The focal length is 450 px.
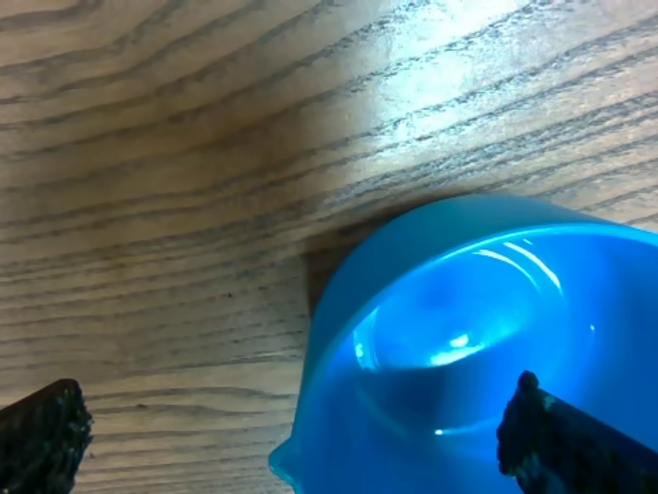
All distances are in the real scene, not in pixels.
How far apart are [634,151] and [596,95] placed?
0.017 m

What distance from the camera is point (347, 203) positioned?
0.114 metres

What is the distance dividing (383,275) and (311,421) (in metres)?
0.030

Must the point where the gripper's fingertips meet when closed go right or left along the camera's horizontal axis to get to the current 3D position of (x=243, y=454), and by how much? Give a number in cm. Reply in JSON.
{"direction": "left", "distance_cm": 2.0}

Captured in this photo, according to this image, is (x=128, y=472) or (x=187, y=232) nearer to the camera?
(x=187, y=232)

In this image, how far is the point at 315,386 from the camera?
0.244 feet

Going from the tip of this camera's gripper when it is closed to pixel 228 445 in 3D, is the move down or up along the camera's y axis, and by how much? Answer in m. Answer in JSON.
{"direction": "down", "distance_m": 0.028}

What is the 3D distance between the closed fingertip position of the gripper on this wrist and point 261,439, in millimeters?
50

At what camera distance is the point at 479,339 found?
0.125 metres

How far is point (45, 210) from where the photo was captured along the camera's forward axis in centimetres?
11.2

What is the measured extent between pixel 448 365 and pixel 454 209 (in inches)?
2.04

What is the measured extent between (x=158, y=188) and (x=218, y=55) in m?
0.036

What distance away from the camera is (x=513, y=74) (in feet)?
0.348

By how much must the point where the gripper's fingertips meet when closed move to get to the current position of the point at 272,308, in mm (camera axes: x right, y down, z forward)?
(-9, -17, 27)

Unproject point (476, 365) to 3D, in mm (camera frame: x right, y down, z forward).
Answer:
(41, 33, 127)

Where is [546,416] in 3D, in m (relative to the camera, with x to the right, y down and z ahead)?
(0.041, 0.032, 0.085)

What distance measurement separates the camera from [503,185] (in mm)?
114

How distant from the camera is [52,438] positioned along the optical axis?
80mm

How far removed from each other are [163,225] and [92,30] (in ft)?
0.160

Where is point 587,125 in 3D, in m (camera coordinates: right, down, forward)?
(0.062, -0.029, 0.110)

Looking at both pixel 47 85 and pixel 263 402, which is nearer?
pixel 47 85

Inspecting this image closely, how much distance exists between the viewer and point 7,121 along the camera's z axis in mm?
106

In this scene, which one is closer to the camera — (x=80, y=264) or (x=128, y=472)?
(x=80, y=264)

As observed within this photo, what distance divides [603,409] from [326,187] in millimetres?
87

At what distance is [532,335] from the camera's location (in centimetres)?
12.5
